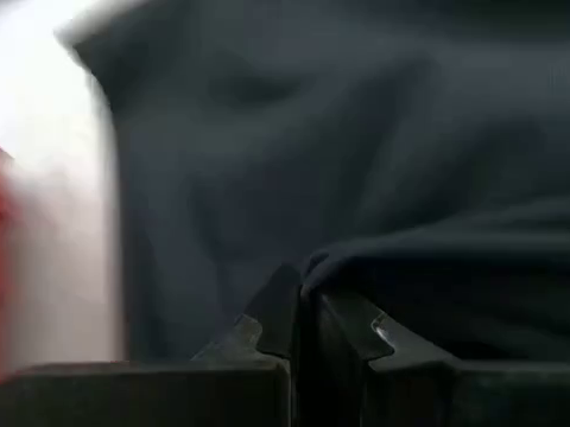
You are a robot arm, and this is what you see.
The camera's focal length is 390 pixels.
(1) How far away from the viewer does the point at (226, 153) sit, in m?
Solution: About 0.146 meters.
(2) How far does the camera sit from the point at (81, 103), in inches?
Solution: About 8.0 inches.
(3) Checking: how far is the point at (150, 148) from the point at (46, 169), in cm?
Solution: About 7.1 centimeters.
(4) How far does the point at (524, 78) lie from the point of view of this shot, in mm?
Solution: About 124 millimeters.
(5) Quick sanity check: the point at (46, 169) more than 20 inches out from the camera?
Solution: No.
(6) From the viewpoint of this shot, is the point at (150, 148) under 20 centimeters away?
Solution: Yes.
